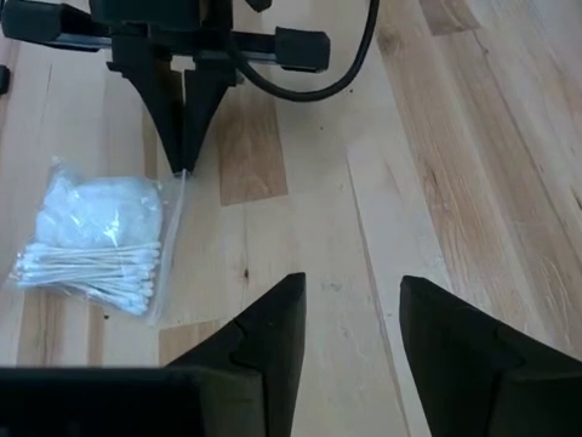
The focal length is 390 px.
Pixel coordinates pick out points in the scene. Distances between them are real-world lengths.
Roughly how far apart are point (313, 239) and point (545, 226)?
14.5cm

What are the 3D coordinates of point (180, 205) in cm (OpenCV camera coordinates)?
(-7.5, -0.9, 27.1)

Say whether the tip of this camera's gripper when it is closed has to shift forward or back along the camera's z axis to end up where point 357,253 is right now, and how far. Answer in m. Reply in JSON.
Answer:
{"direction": "forward", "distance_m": 0.135}

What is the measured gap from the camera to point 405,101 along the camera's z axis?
28.3cm

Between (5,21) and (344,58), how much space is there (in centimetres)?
21.5

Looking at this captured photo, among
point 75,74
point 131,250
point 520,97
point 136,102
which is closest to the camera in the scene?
point 131,250

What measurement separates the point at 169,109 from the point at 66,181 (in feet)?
0.26

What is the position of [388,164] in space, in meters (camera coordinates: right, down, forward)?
(0.067, -0.037, 0.265)

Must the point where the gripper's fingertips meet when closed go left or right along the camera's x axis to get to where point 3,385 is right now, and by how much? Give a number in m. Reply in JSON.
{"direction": "left", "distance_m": 0.043}

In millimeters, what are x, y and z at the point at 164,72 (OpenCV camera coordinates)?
(-77, -89, 244)

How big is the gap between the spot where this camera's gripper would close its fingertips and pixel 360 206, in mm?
151

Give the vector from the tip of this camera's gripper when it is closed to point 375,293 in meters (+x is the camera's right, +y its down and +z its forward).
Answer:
(0.033, 0.025, 0.123)

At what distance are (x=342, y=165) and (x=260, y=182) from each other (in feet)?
0.19

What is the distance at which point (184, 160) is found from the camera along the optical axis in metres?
0.26

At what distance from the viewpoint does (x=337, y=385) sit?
0.703 ft

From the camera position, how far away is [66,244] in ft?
0.80

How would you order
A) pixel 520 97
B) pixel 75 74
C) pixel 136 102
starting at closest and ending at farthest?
pixel 520 97
pixel 136 102
pixel 75 74

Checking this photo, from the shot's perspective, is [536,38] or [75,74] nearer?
[536,38]

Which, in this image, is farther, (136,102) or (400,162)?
(136,102)

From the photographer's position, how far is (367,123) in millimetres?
280

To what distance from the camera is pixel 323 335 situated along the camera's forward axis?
0.741 feet

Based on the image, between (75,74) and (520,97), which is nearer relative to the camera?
(520,97)

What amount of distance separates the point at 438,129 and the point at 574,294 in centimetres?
13.4

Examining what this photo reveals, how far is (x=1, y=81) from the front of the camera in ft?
1.08

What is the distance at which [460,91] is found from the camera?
0.28 m

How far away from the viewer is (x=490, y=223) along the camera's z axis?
239 mm

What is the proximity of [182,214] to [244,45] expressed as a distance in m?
0.11
